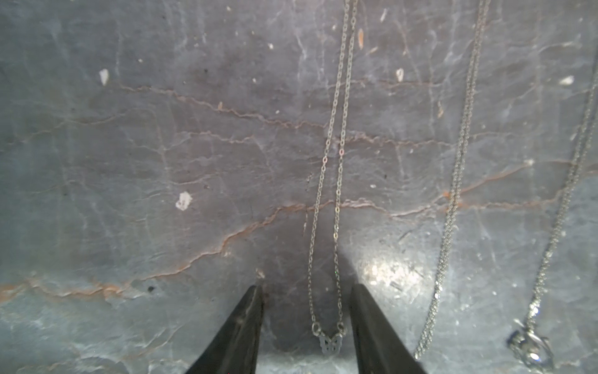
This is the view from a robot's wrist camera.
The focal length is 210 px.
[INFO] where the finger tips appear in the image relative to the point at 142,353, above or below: above
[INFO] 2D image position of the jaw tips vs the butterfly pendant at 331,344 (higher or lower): higher
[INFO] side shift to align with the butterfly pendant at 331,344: 0.014 meters right
